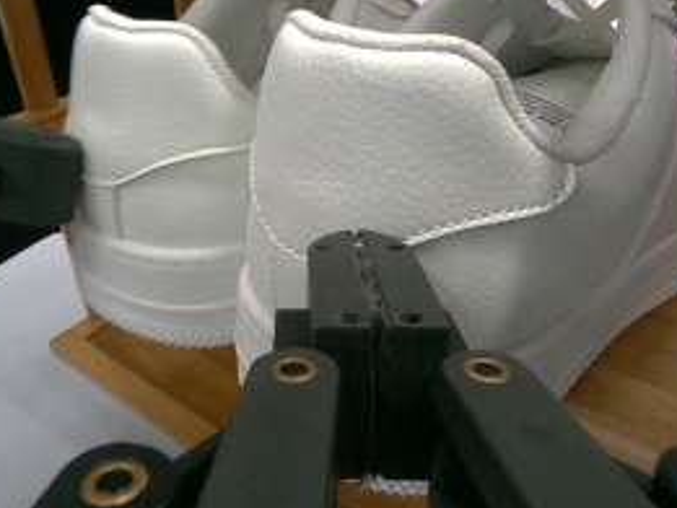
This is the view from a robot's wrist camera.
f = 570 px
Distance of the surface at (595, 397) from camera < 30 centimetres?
Yes.
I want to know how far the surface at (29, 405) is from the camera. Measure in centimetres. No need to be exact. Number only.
40
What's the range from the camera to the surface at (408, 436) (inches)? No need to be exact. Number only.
3
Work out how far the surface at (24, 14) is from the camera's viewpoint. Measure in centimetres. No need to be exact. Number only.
32
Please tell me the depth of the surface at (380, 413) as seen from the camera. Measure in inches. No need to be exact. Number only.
3
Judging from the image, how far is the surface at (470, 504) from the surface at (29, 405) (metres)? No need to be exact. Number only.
0.42
